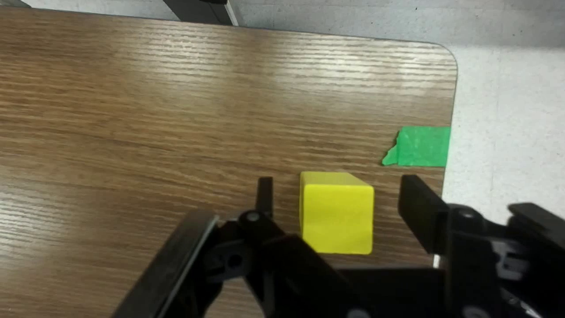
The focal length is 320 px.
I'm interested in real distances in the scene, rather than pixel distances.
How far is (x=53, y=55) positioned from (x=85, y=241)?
0.398ft

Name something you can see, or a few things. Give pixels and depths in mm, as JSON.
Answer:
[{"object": "wood-top table", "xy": [176, 110], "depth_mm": 205}, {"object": "yellow block", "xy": [338, 219], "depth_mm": 152}]

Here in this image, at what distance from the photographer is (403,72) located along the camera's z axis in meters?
0.197

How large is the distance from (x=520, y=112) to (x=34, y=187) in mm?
1021

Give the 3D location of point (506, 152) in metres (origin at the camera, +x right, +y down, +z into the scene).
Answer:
(0.590, -0.022, 0.861)

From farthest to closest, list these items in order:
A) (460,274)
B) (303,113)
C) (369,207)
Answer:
1. (303,113)
2. (369,207)
3. (460,274)

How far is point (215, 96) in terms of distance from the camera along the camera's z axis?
0.203 metres

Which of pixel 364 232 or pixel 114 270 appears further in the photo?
pixel 114 270

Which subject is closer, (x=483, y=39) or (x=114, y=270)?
(x=114, y=270)

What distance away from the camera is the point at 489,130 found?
85.9 cm

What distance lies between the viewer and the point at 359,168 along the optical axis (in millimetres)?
204

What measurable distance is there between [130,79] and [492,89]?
925 mm

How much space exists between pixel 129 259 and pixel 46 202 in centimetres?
6.6

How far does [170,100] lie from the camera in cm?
20.4

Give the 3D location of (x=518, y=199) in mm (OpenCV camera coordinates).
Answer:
(627, 106, 868)

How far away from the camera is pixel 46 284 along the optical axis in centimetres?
21.7

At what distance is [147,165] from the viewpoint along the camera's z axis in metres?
0.208

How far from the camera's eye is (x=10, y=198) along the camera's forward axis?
0.213 m
